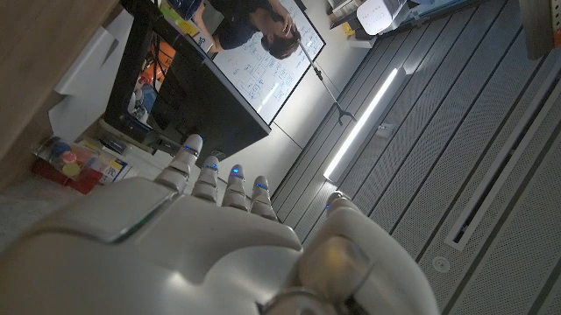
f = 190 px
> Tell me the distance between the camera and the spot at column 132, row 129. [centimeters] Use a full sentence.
The distance from the camera to the spot at column 132, row 129 comes out to 48 cm.
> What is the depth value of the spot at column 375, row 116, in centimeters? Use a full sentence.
The camera sees the spot at column 375, row 116 at a depth of 184 cm.
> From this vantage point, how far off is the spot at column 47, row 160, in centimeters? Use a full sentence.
Looking through the camera, the spot at column 47, row 160 is about 51 cm away.
